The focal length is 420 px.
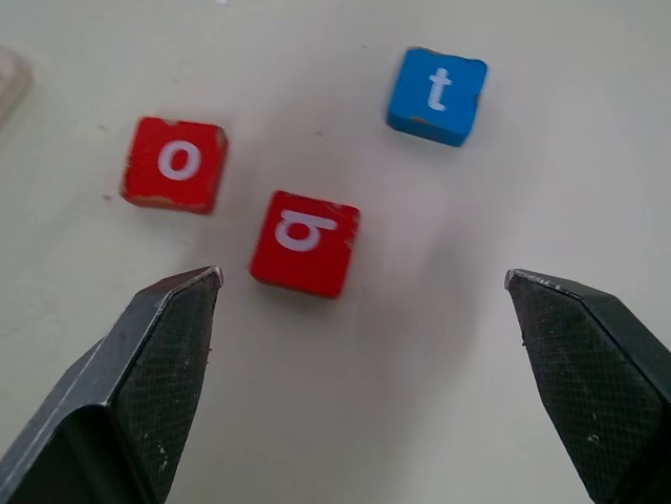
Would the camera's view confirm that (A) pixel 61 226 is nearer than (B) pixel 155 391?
No

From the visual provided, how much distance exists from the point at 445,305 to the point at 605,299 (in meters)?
0.07

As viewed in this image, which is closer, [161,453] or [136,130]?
[161,453]

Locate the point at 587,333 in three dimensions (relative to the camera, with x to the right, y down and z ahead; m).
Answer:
(0.045, 0.014, 0.071)

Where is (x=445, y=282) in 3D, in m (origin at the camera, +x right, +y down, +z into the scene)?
(0.040, 0.011, 0.144)

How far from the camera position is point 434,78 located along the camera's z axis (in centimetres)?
15.3

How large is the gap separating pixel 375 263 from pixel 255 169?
0.06m

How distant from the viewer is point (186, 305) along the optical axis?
79 millimetres

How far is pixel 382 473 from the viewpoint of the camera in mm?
129

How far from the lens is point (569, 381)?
76mm

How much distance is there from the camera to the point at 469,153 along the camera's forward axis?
0.15 meters

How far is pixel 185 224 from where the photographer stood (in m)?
0.15

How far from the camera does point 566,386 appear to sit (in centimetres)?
7.7

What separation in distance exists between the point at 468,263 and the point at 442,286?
0.041 feet

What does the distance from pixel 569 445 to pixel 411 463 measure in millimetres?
65

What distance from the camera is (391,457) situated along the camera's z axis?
130 mm

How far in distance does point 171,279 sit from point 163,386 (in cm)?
2.5

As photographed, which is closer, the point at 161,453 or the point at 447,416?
the point at 161,453

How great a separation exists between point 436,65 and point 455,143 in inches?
1.19

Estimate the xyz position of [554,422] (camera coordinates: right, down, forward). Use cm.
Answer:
(4.5, 3.4, 8.2)

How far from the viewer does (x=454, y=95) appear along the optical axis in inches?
5.95
